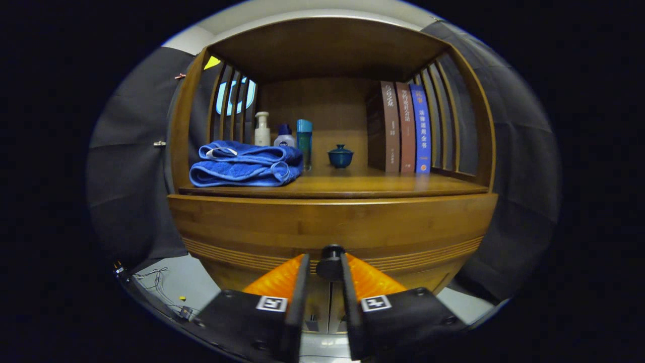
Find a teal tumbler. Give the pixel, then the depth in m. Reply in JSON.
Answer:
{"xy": [304, 143], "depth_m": 0.386}

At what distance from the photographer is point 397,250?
186 mm

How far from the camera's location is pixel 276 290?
0.081 metres

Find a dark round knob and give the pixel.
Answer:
(330, 262)

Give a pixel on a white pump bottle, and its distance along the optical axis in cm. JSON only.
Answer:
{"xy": [262, 130], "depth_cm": 38.8}

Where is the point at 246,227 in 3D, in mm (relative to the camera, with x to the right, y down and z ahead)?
(-99, 56, 182)

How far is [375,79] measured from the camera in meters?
0.446

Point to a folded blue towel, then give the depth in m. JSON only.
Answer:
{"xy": [247, 164], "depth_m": 0.222}

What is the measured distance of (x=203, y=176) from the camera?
0.701ft

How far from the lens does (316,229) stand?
0.587ft

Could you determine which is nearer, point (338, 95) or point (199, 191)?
point (199, 191)

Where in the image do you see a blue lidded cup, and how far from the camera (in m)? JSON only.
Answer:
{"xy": [340, 156], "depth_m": 0.405}

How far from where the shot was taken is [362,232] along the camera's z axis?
7.07 inches

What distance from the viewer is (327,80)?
458mm

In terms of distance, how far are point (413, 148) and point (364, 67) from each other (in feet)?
1.088

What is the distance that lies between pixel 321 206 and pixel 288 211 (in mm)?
36

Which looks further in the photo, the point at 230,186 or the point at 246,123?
the point at 246,123

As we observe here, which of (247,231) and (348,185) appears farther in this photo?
(348,185)

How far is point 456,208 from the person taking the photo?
0.172 m

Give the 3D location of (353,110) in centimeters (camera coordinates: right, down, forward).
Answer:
(8.9, -29.1, 48.1)

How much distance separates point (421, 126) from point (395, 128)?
0.068 m

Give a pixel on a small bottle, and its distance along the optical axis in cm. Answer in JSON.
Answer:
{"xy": [285, 137], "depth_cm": 40.5}

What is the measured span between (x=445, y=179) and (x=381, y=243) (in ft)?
0.668
